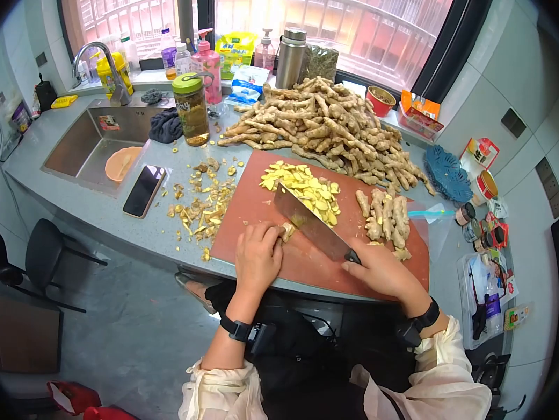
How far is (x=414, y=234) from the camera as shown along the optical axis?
1.612 feet

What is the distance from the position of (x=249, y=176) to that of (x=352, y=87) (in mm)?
543

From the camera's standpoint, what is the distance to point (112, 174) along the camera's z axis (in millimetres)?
668

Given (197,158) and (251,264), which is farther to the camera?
(197,158)

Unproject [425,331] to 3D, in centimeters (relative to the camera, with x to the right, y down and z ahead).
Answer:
(26.1, 21.7, 27.1)

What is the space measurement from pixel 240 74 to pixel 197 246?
0.596 meters

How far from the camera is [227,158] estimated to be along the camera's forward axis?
54.7 centimetres

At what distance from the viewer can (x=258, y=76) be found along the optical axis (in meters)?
0.643

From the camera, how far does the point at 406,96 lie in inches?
25.80

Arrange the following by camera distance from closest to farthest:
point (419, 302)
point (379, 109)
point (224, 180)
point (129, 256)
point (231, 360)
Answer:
point (419, 302)
point (231, 360)
point (224, 180)
point (379, 109)
point (129, 256)

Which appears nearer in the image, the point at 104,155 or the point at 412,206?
the point at 412,206

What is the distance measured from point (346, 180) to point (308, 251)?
0.739 ft

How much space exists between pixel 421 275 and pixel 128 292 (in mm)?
1478

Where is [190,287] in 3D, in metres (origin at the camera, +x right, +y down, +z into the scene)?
(-0.392, 0.347, 0.849)

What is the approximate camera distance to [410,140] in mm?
689

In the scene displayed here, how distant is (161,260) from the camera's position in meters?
1.115

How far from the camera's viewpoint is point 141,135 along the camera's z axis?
2.556 feet

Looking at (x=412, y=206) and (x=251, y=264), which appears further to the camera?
(x=412, y=206)

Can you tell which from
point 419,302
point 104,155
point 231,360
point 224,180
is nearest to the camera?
point 419,302

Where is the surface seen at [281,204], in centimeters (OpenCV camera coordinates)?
(0.5, -1.1, 43.0)

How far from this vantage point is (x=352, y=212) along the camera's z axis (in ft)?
1.639

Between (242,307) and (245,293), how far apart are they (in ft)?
0.089

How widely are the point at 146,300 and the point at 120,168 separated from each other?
2.640 feet
